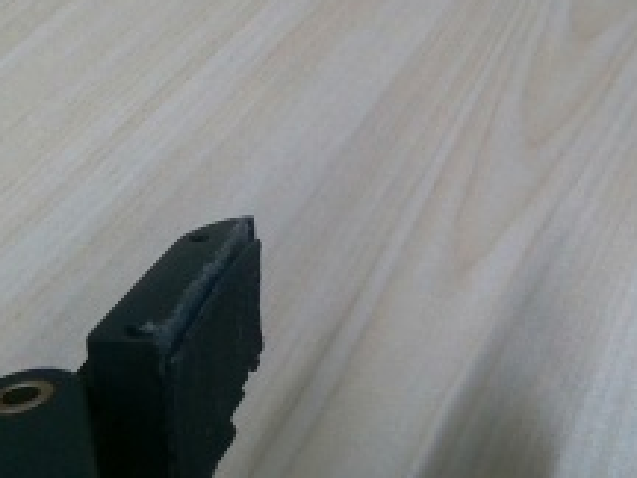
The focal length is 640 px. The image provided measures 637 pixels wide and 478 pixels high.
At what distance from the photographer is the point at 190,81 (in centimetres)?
16.2

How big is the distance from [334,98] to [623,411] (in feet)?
0.32

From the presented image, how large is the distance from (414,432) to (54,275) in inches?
3.10

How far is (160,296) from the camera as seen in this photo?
0.08 meters

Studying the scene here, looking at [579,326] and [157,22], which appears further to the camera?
[157,22]

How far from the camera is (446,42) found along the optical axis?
0.17 metres

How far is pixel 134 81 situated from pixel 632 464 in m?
0.14

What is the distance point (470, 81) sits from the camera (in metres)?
0.17

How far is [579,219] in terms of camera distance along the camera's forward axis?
14.6 centimetres

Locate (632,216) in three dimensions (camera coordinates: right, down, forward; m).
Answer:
(0.077, -0.005, 0.147)

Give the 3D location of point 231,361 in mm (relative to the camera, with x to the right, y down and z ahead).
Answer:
(-11, 16, 88)

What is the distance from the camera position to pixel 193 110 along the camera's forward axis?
0.16 meters

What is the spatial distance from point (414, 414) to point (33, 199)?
0.09 m

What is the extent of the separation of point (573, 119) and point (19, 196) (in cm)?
13.3

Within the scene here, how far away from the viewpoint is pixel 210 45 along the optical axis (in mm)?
167

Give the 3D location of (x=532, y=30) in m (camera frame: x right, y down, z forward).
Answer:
(0.061, -0.059, 0.174)

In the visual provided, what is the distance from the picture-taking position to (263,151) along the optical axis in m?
0.15

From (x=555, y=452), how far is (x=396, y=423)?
0.106 feet

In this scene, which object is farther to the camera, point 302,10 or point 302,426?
point 302,10

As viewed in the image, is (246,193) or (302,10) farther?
(302,10)

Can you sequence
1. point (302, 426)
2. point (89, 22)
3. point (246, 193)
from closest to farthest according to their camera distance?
point (302, 426)
point (246, 193)
point (89, 22)

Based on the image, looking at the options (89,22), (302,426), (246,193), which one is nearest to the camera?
(302,426)

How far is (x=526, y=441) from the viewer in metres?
0.12
